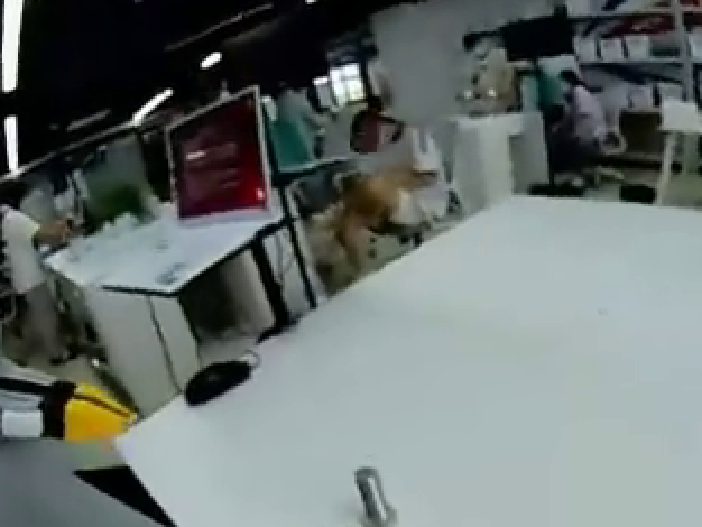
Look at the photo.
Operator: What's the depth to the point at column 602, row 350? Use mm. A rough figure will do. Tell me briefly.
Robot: Roughly 546 mm from the viewpoint.
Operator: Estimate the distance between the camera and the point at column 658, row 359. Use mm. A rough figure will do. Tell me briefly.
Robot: It's roughly 496 mm from the lens.
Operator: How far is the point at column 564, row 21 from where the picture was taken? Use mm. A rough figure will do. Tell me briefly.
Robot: Roughly 3461 mm.
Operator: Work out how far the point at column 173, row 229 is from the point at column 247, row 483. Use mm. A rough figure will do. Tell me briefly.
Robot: Around 772 mm, point to point.
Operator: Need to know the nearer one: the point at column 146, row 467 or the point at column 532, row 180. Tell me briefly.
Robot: It's the point at column 146, row 467.
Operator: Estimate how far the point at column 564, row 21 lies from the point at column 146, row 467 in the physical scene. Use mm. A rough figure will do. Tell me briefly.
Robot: About 4331 mm apart.
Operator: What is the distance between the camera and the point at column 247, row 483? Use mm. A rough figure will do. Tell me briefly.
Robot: Estimated at 480 mm.
